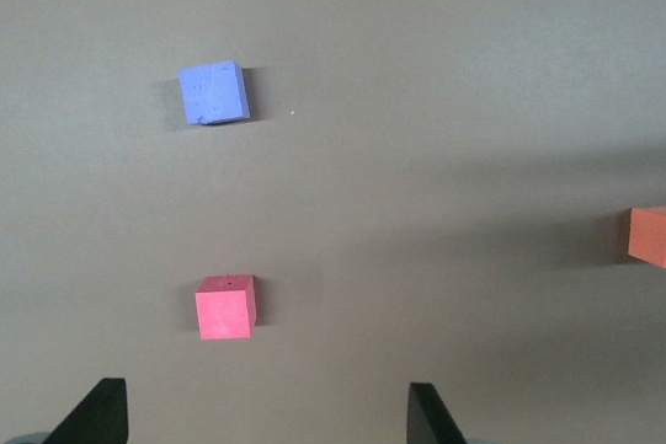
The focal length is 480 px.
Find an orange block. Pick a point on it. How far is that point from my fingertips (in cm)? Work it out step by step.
Where the fingertips would meet: pixel (268, 409), depth ≈ 16.4 cm
Orange block: pixel (659, 229), depth ≈ 53.3 cm
Forward = object depth - fingertip depth = 53.3 - 16.4 = 36.9 cm
Right of the fingertips ≈ 41.8 cm
Down from the fingertips ≈ -6.2 cm
Distance = √(forward² + right² + down²) = √(36.9² + 41.8² + (-6.2)²) = 56.1 cm
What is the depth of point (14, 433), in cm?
66.6
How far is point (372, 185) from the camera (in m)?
0.578
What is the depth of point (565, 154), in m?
0.563
